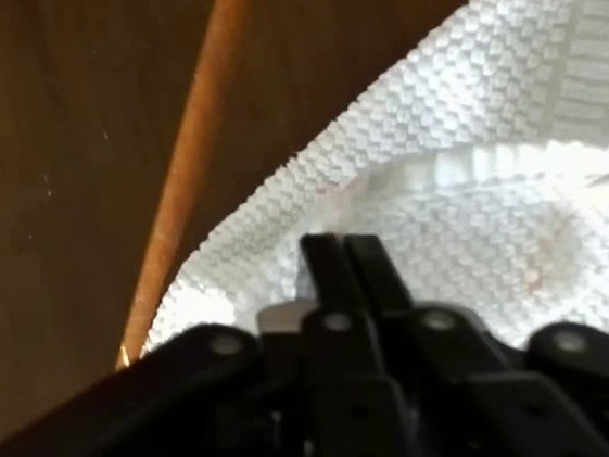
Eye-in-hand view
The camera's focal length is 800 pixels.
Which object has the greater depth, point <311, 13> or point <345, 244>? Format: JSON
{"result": "point <311, 13>"}
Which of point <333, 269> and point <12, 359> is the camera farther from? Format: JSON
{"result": "point <12, 359>"}
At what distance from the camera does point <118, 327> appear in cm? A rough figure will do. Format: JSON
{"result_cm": 29}
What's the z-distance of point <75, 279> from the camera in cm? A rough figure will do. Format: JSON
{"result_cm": 29}
